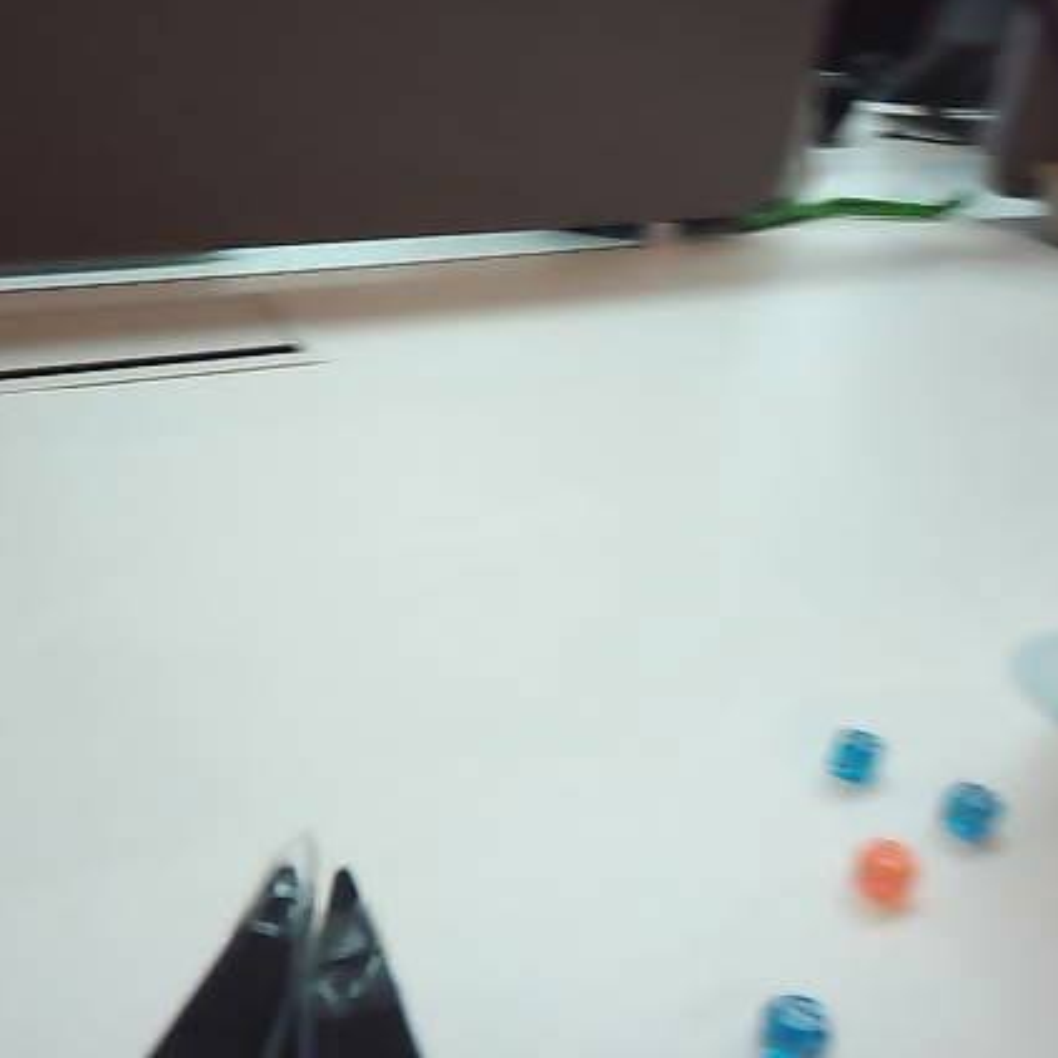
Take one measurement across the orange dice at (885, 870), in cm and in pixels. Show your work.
Physical size ≈ 1.6 cm
Edges: (875, 901), (895, 842)
Size in the image = √((895 − 875)² + (901 − 842)²) = 62 px
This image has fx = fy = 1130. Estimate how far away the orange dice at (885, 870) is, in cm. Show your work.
Distance from the camera = focal length × physical size / size in the image = 1130 × 1.6 / 62 = 29.2 cm
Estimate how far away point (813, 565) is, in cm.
45.7
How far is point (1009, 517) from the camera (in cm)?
50.2
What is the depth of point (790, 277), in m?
0.803
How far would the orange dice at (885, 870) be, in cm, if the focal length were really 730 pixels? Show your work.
Distance from the camera = focal length × physical size / size in the image = 730 × 1.6 / 62 = 18.8 cm
